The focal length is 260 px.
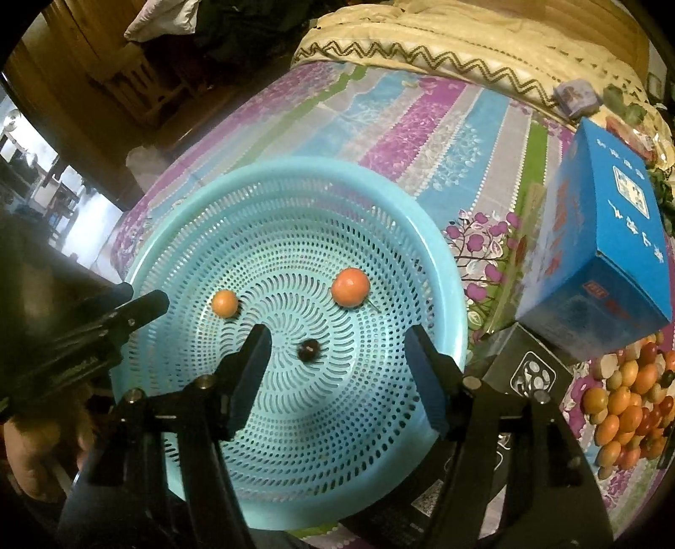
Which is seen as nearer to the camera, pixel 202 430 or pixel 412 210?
pixel 202 430

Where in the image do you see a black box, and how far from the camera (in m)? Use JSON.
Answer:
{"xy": [527, 372], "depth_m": 0.131}

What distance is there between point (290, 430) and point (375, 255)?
0.683ft

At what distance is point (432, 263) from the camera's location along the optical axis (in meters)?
0.177

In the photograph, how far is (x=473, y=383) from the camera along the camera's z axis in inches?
2.85

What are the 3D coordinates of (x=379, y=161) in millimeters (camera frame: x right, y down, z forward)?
(74, -169, 378)

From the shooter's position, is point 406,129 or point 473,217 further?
point 406,129

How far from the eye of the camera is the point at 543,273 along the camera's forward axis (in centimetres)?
13.6

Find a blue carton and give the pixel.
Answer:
(598, 254)

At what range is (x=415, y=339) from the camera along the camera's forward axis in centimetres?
10.4

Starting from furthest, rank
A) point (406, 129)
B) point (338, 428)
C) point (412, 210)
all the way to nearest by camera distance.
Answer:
point (406, 129)
point (338, 428)
point (412, 210)

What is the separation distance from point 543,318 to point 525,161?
1.111ft

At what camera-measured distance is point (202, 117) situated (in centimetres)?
80.9

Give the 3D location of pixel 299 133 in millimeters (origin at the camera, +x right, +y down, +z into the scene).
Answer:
(-63, -256, 442)

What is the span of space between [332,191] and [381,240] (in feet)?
0.234

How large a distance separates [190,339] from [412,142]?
451mm

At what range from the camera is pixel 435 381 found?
0.078 meters

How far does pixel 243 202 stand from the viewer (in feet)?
0.955

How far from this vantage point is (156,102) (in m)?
0.861
